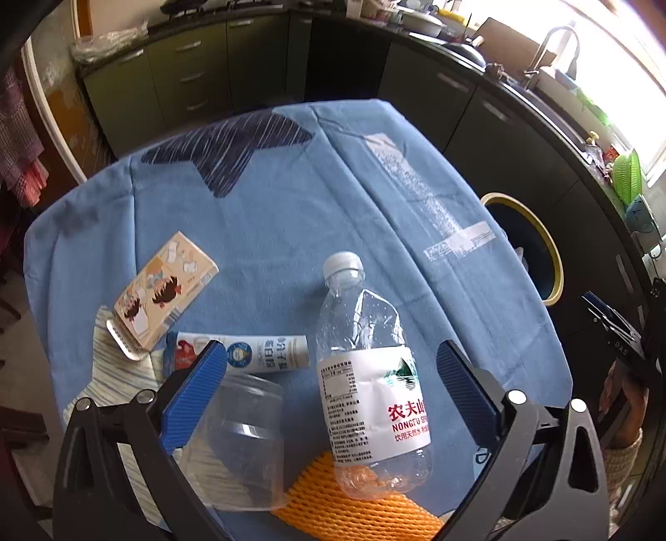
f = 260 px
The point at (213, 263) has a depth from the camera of 0.206m.
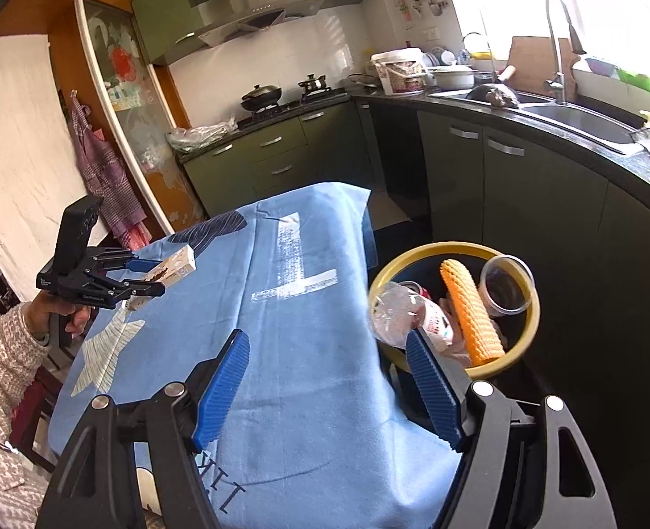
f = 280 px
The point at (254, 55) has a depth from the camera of 1.712m.
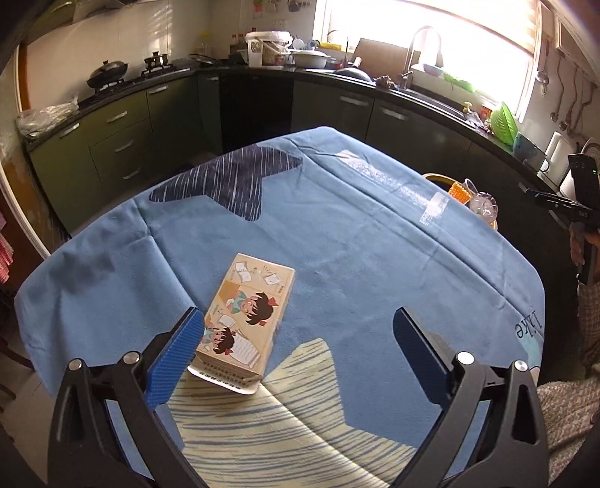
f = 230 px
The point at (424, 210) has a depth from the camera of 0.314m.
